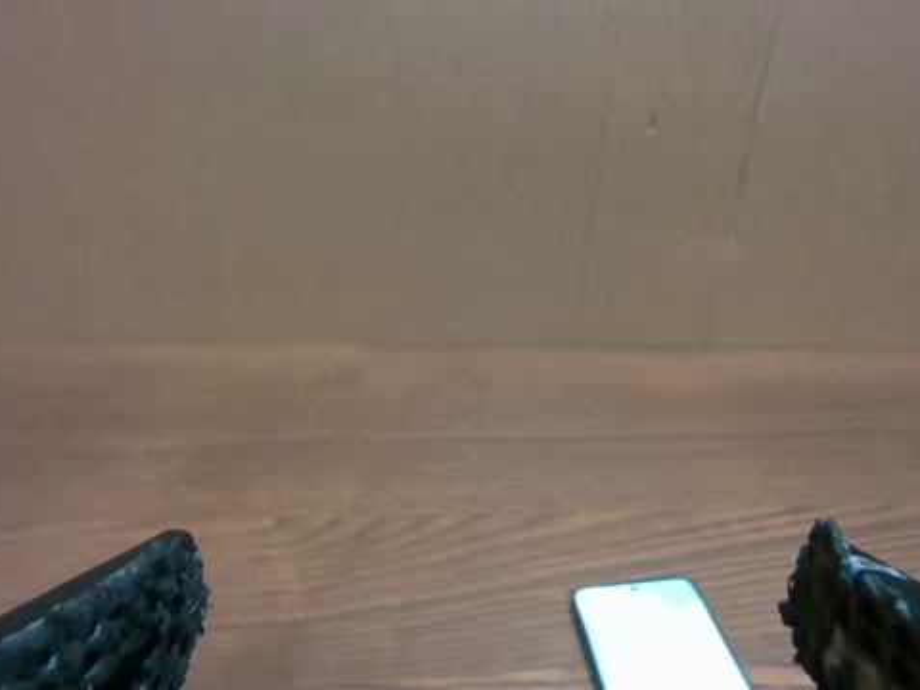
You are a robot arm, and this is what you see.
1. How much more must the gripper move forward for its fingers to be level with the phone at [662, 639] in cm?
15.7 cm.
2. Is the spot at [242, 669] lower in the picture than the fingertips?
Yes.
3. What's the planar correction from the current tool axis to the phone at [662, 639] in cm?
8.2 cm to the right, then 21.3 cm down.
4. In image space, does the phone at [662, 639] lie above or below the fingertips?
Below.
